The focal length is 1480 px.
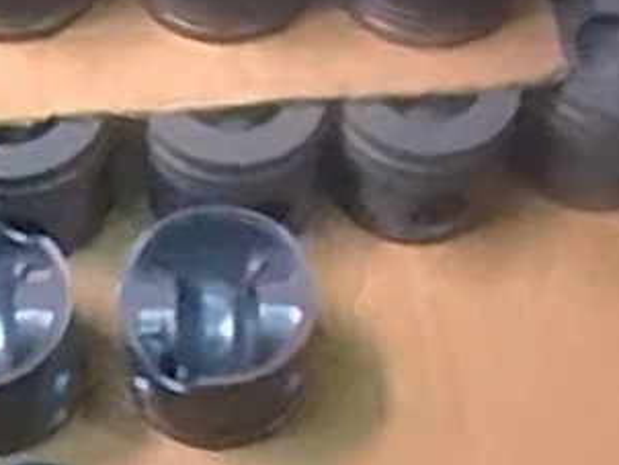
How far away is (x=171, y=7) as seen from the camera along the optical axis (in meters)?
0.71

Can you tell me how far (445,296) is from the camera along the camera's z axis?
2.382ft

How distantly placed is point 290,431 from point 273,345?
62 millimetres

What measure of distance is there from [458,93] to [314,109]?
0.07m

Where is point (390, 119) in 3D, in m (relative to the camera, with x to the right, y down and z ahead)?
(0.038, -0.053, 0.703)

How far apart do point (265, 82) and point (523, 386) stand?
18.8cm

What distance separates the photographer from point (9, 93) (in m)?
0.69

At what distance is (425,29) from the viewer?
71.6 cm

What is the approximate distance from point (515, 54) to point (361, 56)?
7.3cm

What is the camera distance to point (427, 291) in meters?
0.73

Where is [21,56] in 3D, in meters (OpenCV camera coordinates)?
(-0.138, -0.084, 0.703)

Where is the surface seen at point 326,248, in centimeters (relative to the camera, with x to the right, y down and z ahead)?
(0.9, 0.8, 75.2)

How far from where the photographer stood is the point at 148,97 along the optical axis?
2.292 ft

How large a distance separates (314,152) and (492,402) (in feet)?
0.48

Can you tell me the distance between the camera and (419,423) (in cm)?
68.7

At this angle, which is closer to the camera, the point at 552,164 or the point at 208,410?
the point at 208,410

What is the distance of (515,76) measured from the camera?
705 millimetres

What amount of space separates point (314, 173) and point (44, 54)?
143 millimetres

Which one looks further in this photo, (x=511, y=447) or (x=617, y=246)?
(x=617, y=246)

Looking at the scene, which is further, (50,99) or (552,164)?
(552,164)

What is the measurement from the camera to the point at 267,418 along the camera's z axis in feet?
2.26
